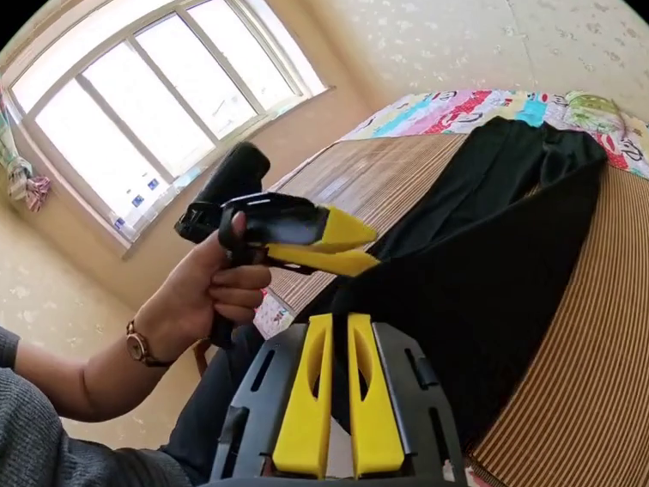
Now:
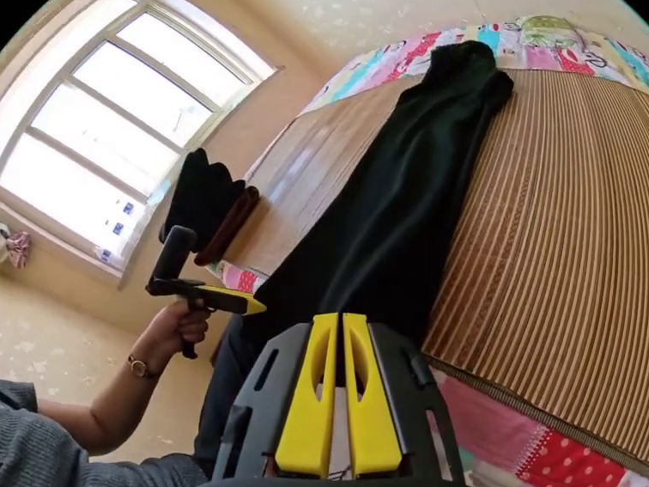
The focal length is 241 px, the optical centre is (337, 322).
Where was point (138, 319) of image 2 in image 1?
[136, 294]
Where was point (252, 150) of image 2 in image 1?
[286, 161]
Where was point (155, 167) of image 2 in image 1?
[189, 151]
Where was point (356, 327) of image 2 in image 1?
moved
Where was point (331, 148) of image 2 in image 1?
[366, 185]
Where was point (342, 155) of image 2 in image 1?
[375, 197]
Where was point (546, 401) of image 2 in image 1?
[508, 466]
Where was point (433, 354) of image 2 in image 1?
hidden
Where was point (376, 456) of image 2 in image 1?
on the gripper
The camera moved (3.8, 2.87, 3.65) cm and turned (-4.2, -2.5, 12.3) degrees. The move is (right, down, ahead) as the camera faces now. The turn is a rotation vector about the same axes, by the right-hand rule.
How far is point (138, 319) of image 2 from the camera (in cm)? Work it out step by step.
In image 1: (136, 294)
Lens distortion: too large to triangulate
Depth: about 141.3 cm
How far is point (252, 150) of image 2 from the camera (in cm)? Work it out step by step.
In image 1: (286, 161)
Lens distortion: too large to triangulate
Depth: about 131.5 cm
